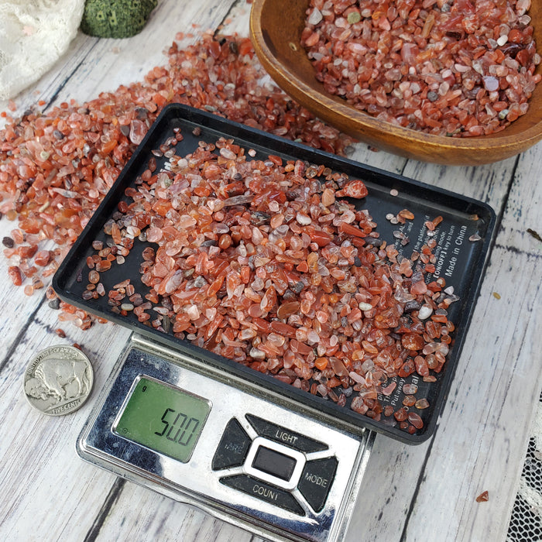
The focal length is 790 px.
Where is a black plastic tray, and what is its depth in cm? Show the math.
Position in the image: (378, 203)
Edges: (96, 212), (477, 289)
Apparent span = sqrt((477 - 96)^2 + (289 - 212)^2) = 389 px
Physical span ≈ 11.6 cm
Depth = focal length * physical span / apparent span = 790 * 11.6 / 389 = 23.6 cm
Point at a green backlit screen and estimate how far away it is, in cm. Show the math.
Position in the image: (163, 419)
Edges: (125, 406), (201, 430)
Apparent span = sqrt((201 - 125)^2 + (430 - 406)^2) = 80 px
Physical span ≈ 2.2 cm
Depth = focal length * physical span / apparent span = 790 * 2.2 / 80 = 21.7 cm
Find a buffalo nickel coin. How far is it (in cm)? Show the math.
Position in the image: (58, 380)
Edges: (35, 407), (82, 352)
Apparent span = sqrt((82 - 35)^2 + (407 - 352)^2) = 72 px
Physical span ≈ 2.1 cm
Depth = focal length * physical span / apparent span = 790 * 2.1 / 72 = 23.0 cm
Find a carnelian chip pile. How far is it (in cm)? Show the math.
Position in the image: (278, 277)
Edges: (126, 193), (445, 361)
Apparent span = sqrt((445 - 126)^2 + (361 - 193)^2) = 361 px
Physical span ≈ 10.2 cm
Depth = focal length * physical span / apparent span = 790 * 10.2 / 361 = 22.3 cm
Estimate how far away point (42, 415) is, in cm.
23.1
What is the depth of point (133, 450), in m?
0.21
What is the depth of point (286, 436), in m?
0.21
